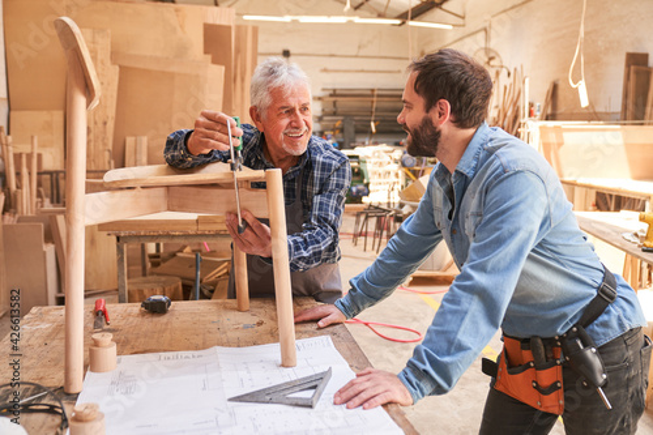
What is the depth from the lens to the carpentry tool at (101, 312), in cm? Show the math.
Opposite edges: (101, 298), (100, 330)
Actual span across the line of sight: about 10.2 cm
Apparent span = sqrt((101 - 100)^2 + (330 - 298)^2) = 32 px
Focal length: about 560 px
Depth = focal length * actual span / apparent span = 560 * 10.2 / 32 = 178.5 cm
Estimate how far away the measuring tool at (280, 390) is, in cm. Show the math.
Opposite edges: (229, 401), (332, 370)
Actual span across the line of sight: about 24.2 cm
Apparent span = sqrt((332 - 229)^2 + (401 - 370)^2) = 108 px
Depth = focal length * actual span / apparent span = 560 * 24.2 / 108 = 125.5 cm
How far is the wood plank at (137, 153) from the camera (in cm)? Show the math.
Opposite edges: (135, 136), (135, 166)
Actual span across the line of sight: about 32.3 cm
Apparent span = 166 - 136 = 30 px
Depth = focal length * actual span / apparent span = 560 * 32.3 / 30 = 602.9 cm
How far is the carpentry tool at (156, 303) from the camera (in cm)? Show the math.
Opposite edges: (141, 304), (171, 304)
Actual span across the line of sight: about 9.9 cm
Apparent span = 171 - 141 = 30 px
Depth = focal length * actual span / apparent span = 560 * 9.9 / 30 = 184.8 cm
